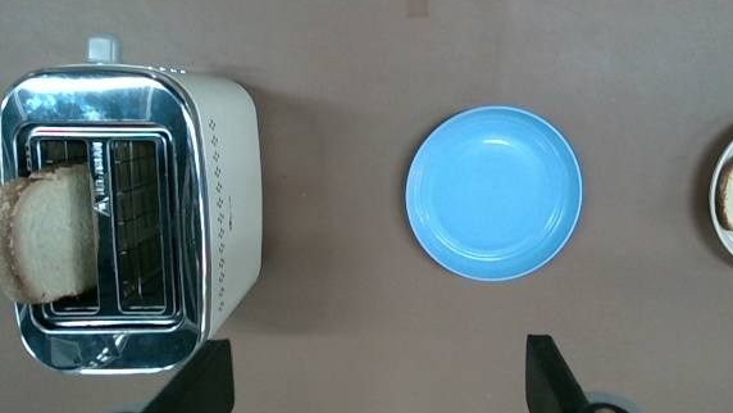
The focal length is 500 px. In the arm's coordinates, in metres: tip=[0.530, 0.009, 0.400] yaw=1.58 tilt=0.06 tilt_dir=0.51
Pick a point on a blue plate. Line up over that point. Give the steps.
Blue plate: at (494, 180)
Going straight down, the gripper lands at: (395, 166)
Error right in the picture ≈ 0.112 m
Error up in the picture ≈ -0.017 m
Picture right, in the arm's axes = (cos(yaw), sin(yaw)) = (cos(1.58), sin(1.58)) = (-0.009, 1.000)
Picture up, in the arm's axes = (-sin(yaw), cos(yaw)) = (-1.000, -0.009)
Move = error right × picture right + error up × picture up = 0.112 × (-0.009, 1.000) + (-0.017) × (-1.000, -0.009) = (0.016, 0.112) m
Goal = tip + move = (0.530, 0.009) + (0.016, 0.112) = (0.546, 0.121) m
Distance to move = √(0.016² + 0.112²) = 0.113 m
Lined up already (within 0.02 m)? 0.113 ≥ 0.02, so no
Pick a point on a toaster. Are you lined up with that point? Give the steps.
Toaster: at (167, 136)
Going straight down, the gripper lands at: (395, 166)
Error right in the picture ≈ -0.172 m
Error up in the picture ≈ 0.055 m
Picture right, in the arm's axes = (cos(yaw), sin(yaw)) = (cos(1.58), sin(1.58)) = (-0.009, 1.000)
Picture up, in the arm's axes = (-sin(yaw), cos(yaw)) = (-1.000, -0.009)
Move = error right × picture right + error up × picture up = -0.172 × (-0.009, 1.000) + 0.055 × (-1.000, -0.009) = (-0.053, -0.172) m
Goal = tip + move = (0.530, 0.009) + (-0.053, -0.172) = (0.477, -0.163) m
Distance to move = √((-0.053)² + (-0.172)²) = 0.180 m
Lined up (within 0.02 m)? 0.180 ≥ 0.02, so no
